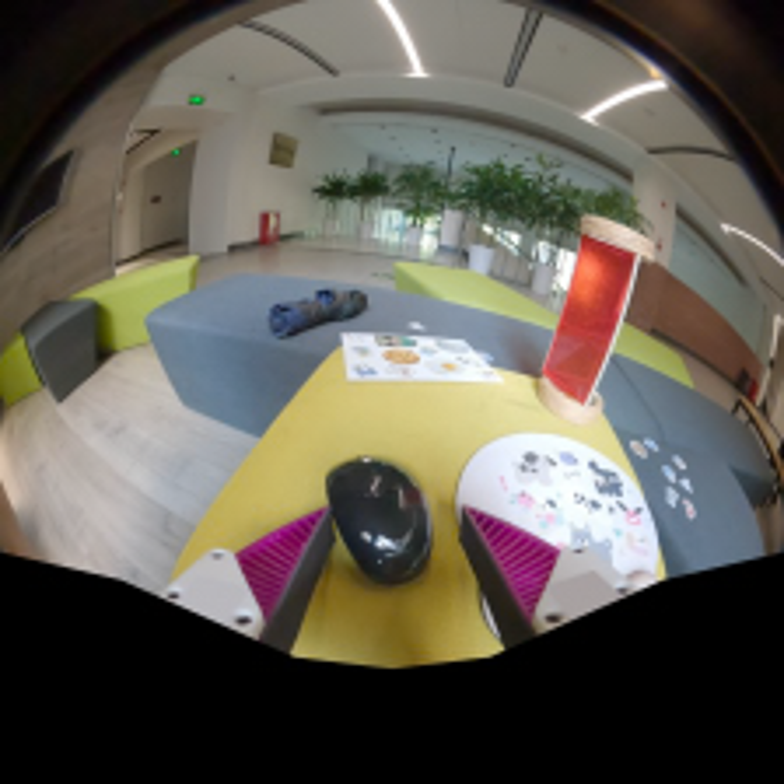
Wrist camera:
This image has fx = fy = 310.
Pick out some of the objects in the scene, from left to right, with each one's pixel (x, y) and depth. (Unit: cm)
- gray upholstered bench: [215, 344], 60.1 cm
- red fire extinguisher box: [267, 222], 437.7 cm
- framed picture: [281, 152], 390.6 cm
- dark blue rolled fabric: [327, 306], 59.4 cm
- green potted plant: [334, 190], 539.7 cm
- green potted plant: [365, 187], 529.4 cm
- white sticker sheet: [369, 355], 41.9 cm
- green upholstered bench: [414, 278], 115.1 cm
- green potted plant: [418, 190], 523.5 cm
- green potted plant: [481, 194], 307.6 cm
- green potted plant: [554, 208], 297.3 cm
- white sticker sheet: [561, 491], 23.9 cm
- red cylindrical lamp: [593, 313], 29.8 cm

